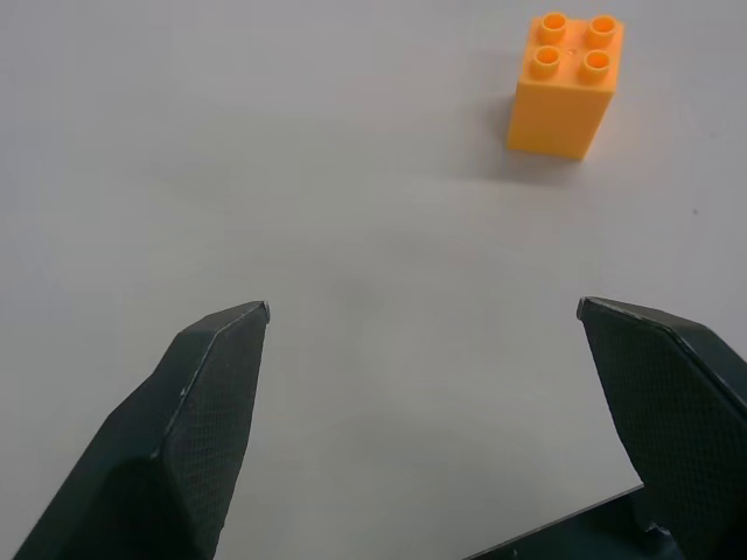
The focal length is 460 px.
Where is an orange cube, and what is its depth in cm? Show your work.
Pixel: (566, 83)
Opposite edges: (521, 74), (612, 93)
Apparent span = sqrt((612 - 521)**2 + (93 - 74)**2) = 93 px
Actual span ~ 3.0 cm
Distance from the camera = focal length * actual span / apparent span = 460 * 3.0 / 93 = 14.8 cm
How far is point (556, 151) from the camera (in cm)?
17.4
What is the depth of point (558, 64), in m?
0.151
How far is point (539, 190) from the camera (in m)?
0.172
